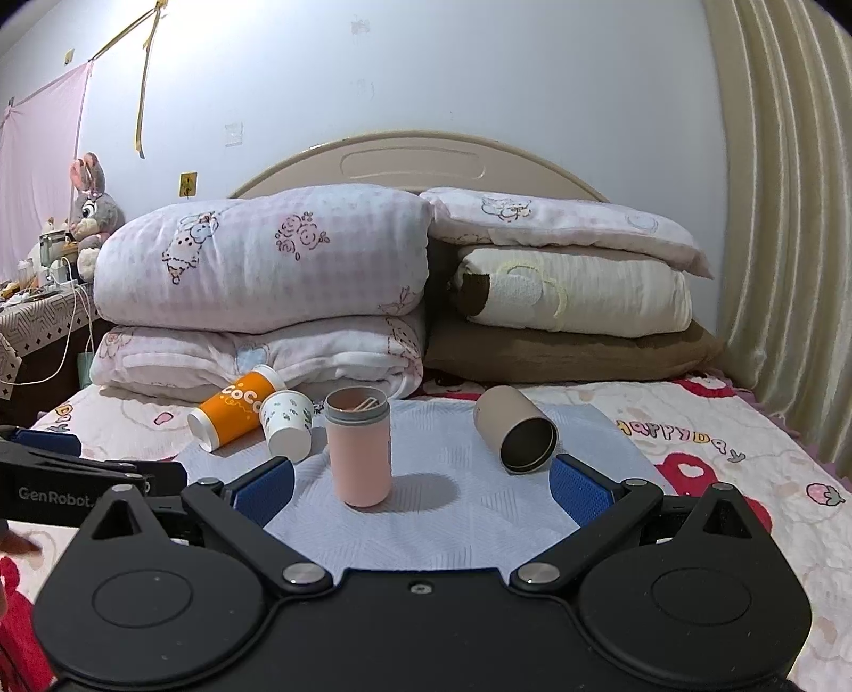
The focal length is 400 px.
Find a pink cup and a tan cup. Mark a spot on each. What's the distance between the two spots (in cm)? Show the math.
Pink cup: pixel (360, 447), depth ≈ 34.8 cm
Tan cup: pixel (514, 429), depth ≈ 41.1 cm
Offset in the image plane ≈ 15.4 cm
Depth offset = 41.1 − 34.8 = 6.3 cm
Straight-line distance = √(offset in the image plane² + depth offset²) = √(15.4² + 6.3²) = 16.6 cm
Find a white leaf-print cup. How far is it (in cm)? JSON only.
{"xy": [288, 421], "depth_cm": 44.2}
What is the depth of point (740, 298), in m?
0.92
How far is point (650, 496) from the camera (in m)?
0.08
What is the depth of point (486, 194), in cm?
71.2
